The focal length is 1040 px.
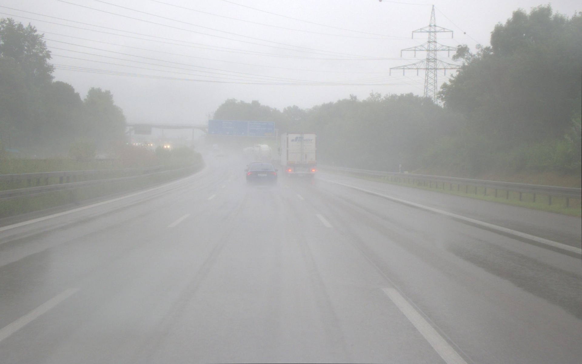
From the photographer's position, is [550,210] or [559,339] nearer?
[559,339]

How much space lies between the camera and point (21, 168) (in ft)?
114

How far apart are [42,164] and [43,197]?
491 cm

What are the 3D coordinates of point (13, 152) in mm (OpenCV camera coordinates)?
(-9539, -885, 35921)

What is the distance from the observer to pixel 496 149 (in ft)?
214

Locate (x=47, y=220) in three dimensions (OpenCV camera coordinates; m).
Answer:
(-6.16, 1.06, 26.47)

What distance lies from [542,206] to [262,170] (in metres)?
25.0

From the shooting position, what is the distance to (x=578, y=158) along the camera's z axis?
47.9 metres

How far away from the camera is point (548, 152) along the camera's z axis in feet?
173

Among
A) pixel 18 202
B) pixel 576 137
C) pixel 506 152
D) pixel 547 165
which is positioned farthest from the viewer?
pixel 506 152

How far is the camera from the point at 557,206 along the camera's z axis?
32.9 m

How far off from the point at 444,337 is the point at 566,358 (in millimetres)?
1138

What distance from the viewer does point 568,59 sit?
56.5 metres

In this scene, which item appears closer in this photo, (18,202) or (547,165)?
(18,202)

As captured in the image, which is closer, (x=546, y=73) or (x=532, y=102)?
(x=546, y=73)

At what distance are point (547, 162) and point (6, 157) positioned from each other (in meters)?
28.6

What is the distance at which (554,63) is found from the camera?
56.9 m

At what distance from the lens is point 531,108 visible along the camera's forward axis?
212ft

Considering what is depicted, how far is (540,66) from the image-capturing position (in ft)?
186

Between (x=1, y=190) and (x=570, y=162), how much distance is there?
96.1ft

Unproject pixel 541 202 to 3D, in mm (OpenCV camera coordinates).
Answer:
(8524, 811, 35007)

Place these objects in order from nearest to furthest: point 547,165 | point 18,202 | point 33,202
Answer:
point 18,202 → point 33,202 → point 547,165

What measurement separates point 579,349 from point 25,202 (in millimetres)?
22488
